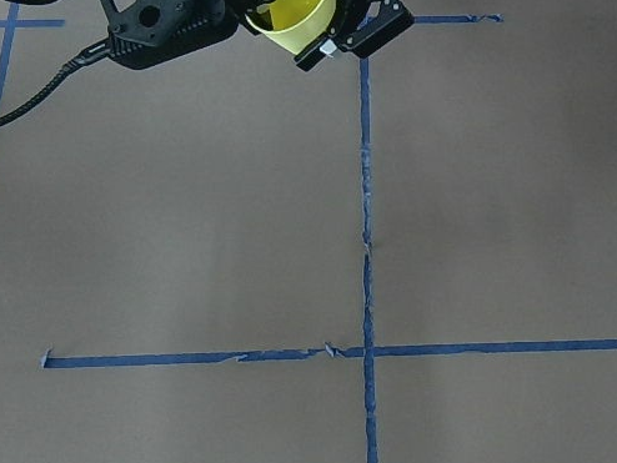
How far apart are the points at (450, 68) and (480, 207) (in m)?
0.18
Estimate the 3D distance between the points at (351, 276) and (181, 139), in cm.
24.3
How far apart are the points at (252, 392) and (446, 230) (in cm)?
25.3
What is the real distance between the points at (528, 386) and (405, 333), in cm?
13.0
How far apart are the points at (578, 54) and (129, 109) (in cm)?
50.6
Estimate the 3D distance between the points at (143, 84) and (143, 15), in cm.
43.0
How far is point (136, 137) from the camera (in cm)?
91.8
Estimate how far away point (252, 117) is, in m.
0.94
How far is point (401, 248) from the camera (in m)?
0.88
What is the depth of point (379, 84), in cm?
96.1
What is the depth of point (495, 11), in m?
1.01
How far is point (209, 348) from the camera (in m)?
0.83
